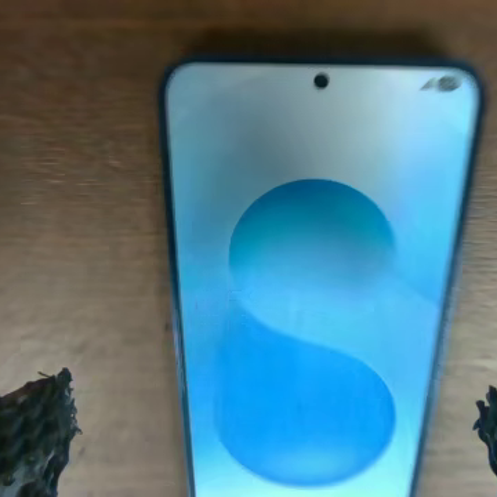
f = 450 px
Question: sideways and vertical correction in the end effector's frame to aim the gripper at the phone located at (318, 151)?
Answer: right by 0.8 centimeters, up by 4.6 centimeters

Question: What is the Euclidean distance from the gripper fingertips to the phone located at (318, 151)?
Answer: 6.0 centimeters

